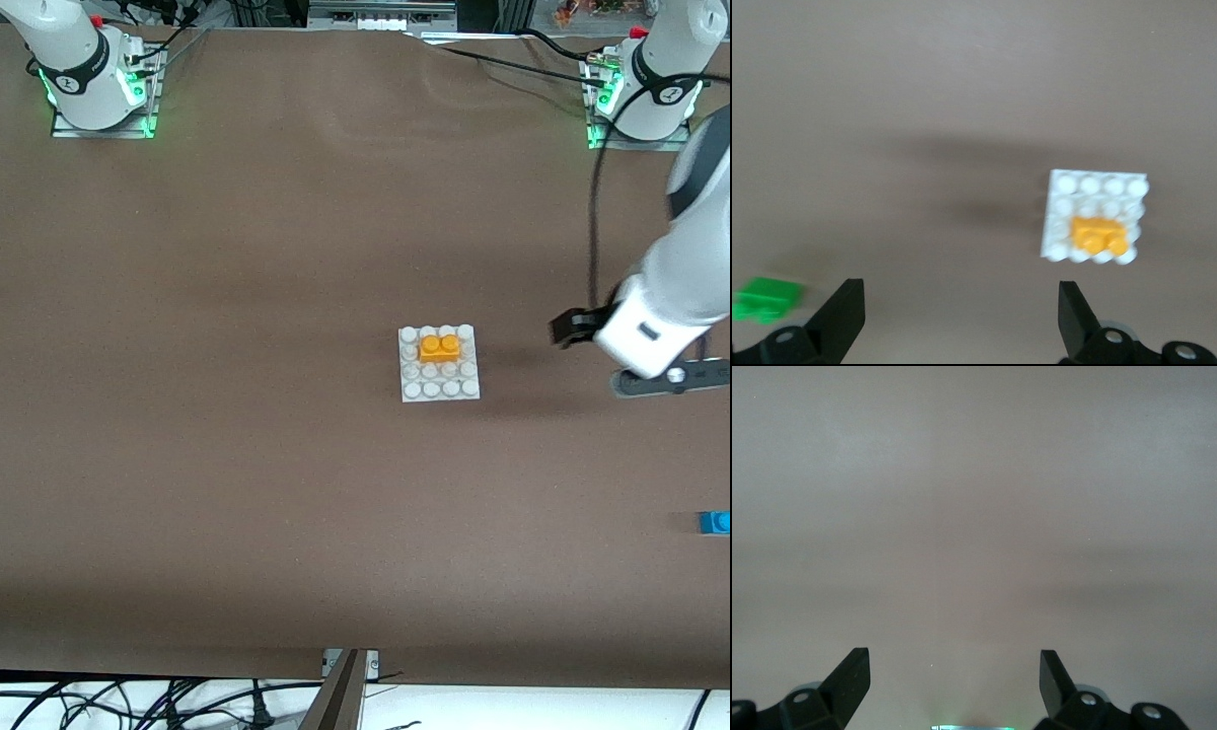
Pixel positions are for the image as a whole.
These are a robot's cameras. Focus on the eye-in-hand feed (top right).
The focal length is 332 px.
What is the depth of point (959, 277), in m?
0.48
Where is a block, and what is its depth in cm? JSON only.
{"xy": [1098, 235], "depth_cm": 41.6}
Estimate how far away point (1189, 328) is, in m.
0.51
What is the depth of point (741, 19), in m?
0.39
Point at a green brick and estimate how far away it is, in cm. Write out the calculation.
Position in the image: (763, 301)
Edge pixels: (761, 323), (768, 278)
Apparent size = √((768 − 761)² + (323 − 278)²) = 46 px
Actual size ≈ 6.2 cm
Depth = focal length × actual size / apparent size = 332 × 6.2 / 46 = 44.7 cm
